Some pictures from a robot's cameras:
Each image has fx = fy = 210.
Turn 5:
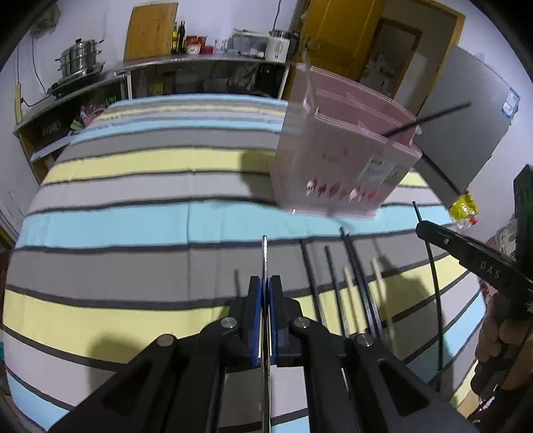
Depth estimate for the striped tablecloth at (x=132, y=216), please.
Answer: The striped tablecloth at (x=132, y=216) sits about 6.8 inches away.
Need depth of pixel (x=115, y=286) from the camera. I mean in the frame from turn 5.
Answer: 5.3 inches or so.
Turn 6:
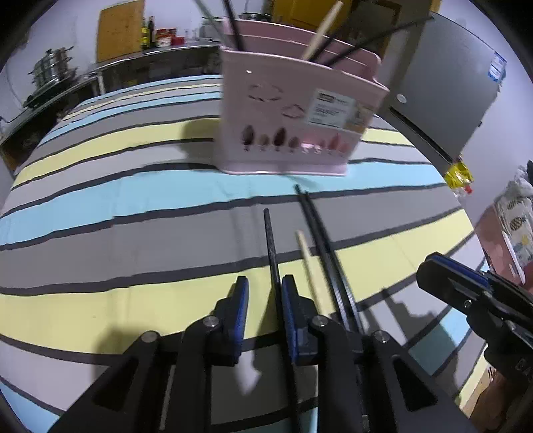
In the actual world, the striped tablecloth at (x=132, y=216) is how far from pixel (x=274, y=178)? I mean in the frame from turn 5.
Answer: Straight line: 6.5 inches.
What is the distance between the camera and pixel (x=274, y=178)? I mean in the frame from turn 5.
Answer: 9.5 inches from the camera.
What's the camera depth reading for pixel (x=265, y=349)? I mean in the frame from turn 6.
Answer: Pixel (x=265, y=349) sits about 4.2 inches away.
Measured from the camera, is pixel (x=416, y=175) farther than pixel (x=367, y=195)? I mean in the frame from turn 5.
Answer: yep
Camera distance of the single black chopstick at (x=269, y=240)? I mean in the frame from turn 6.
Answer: Approximately 5.9 inches.
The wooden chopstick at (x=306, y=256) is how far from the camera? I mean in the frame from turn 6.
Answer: The wooden chopstick at (x=306, y=256) sits about 5.7 inches away.
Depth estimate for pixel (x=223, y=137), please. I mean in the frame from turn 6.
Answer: The depth is 6.2 inches.
